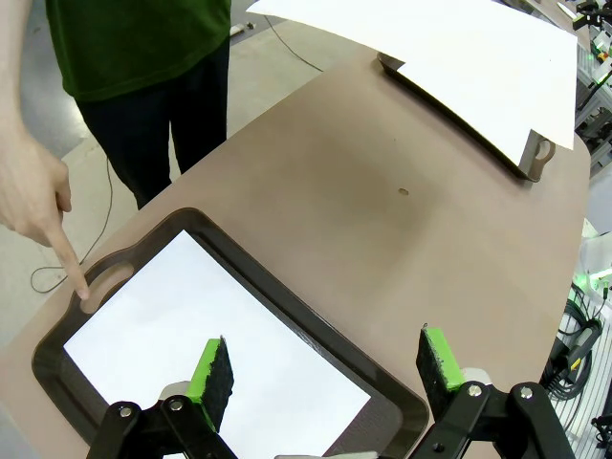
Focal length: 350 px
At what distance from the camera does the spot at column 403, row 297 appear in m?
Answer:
It's 0.429m away.
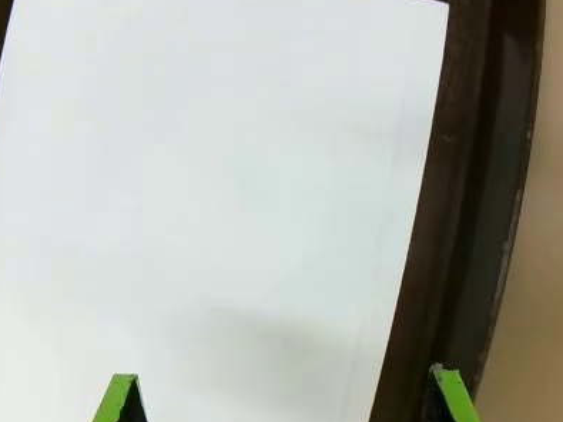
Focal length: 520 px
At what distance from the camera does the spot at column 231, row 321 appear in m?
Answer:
It's 0.214m away.
